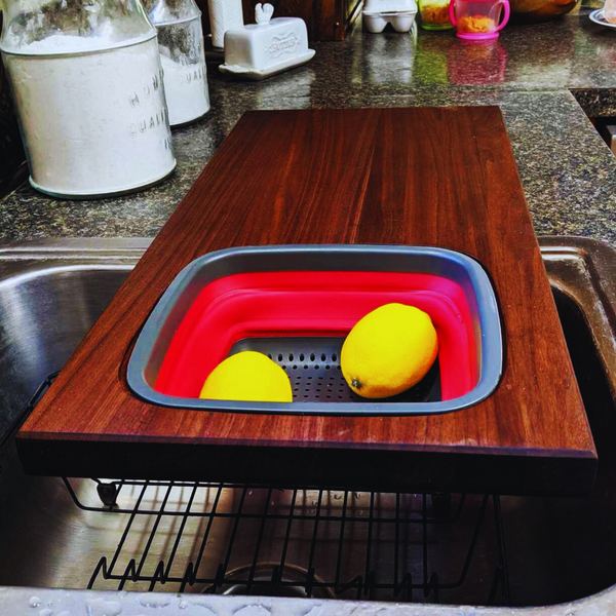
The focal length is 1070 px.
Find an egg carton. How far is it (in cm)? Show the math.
Position in the image: (389, 18)
Opposite edges: (363, 22), (414, 20)
Apparent size = sqrt((414 - 363)^2 + (22 - 20)^2) = 51 px
Actual size: about 9.8 cm
Distance from the camera = focal length * actual size / apparent size = 1070 * 9.8 / 51 = 205.6 cm
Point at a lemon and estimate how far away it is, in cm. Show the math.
Position in the image: (388, 350)
Opposite edges: (348, 384), (429, 317)
Apparent size = sqrt((429 - 348)^2 + (384 - 317)^2) = 105 px
Actual size: about 7.8 cm
Distance from the camera = focal length * actual size / apparent size = 1070 * 7.8 / 105 = 79.5 cm
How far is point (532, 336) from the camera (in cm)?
76.8
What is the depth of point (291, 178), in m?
1.059
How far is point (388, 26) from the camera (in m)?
2.179
